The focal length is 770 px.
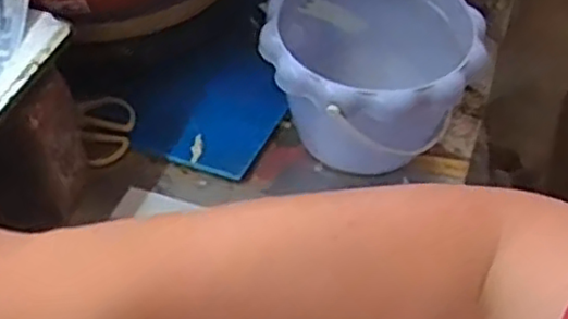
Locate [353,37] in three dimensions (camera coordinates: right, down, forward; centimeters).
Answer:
(5.6, -9.9, 62.0)

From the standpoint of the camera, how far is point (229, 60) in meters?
0.666

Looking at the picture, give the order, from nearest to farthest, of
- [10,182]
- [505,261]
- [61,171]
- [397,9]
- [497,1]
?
[505,261] → [10,182] → [61,171] → [397,9] → [497,1]

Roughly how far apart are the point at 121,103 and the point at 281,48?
0.166 metres

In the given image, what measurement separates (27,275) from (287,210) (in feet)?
0.365

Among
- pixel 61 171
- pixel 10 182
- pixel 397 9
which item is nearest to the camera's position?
pixel 10 182

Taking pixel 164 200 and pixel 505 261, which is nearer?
pixel 505 261

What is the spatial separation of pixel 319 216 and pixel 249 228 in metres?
0.031

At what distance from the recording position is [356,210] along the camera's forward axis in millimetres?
340

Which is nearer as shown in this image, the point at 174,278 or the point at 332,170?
the point at 174,278

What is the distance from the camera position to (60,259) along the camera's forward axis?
0.323 meters

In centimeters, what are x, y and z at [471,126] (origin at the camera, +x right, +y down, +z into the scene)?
(15.6, -2.7, 63.3)

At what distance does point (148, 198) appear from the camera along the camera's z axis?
59.2 cm

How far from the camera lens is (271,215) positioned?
1.107 feet

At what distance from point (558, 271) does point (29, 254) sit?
0.715ft

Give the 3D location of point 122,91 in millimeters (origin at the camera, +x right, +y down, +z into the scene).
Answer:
(-136, -57, 648)

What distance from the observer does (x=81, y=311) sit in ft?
1.057

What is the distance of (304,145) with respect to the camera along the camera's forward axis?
2.015ft

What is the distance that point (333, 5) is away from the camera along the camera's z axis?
61.3cm

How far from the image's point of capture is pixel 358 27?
618 mm

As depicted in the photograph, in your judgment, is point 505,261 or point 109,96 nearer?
point 505,261

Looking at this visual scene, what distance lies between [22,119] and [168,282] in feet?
0.672

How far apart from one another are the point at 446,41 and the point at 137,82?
257mm
